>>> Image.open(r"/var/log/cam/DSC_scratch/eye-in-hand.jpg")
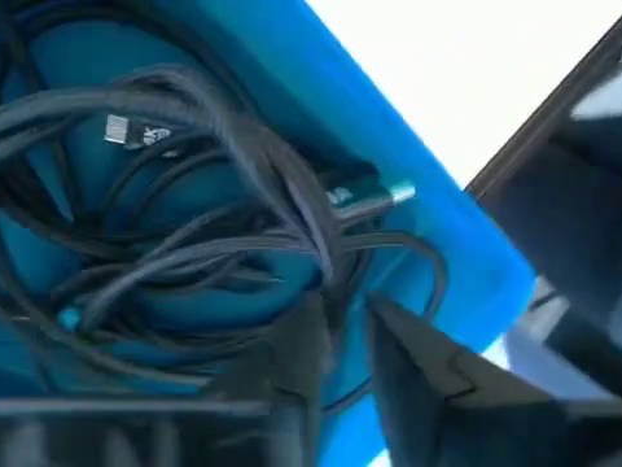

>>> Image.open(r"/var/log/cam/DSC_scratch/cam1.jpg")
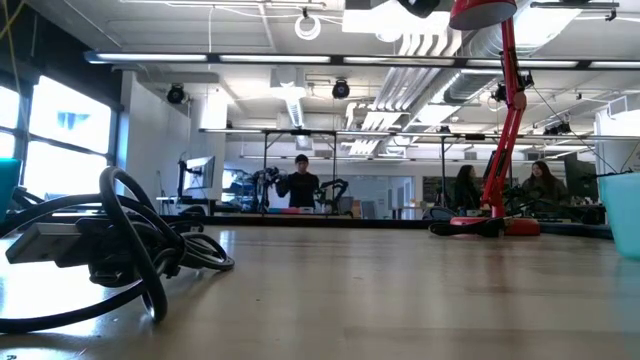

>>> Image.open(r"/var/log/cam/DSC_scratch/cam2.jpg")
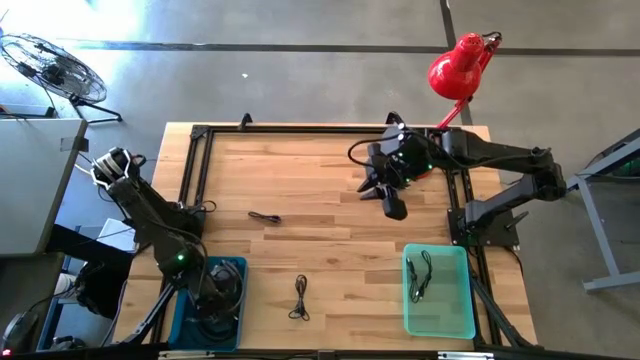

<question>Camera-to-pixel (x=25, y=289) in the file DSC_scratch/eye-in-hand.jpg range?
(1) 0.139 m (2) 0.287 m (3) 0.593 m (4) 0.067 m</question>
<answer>1</answer>
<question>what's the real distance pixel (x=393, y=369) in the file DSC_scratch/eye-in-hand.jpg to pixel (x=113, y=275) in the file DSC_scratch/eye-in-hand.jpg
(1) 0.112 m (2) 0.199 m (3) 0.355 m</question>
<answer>1</answer>
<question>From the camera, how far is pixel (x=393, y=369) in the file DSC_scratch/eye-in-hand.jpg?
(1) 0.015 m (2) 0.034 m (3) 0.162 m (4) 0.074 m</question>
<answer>4</answer>
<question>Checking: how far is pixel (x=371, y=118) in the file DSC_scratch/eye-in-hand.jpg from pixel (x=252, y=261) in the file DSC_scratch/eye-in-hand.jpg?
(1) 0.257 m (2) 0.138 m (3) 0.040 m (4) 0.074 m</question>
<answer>4</answer>
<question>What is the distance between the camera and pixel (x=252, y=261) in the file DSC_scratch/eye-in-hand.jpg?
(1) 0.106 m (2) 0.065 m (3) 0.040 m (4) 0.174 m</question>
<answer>4</answer>
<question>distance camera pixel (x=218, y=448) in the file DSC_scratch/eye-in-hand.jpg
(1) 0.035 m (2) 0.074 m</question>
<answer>1</answer>
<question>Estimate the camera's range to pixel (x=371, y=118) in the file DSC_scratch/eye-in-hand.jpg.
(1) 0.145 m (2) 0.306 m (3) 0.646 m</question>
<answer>1</answer>
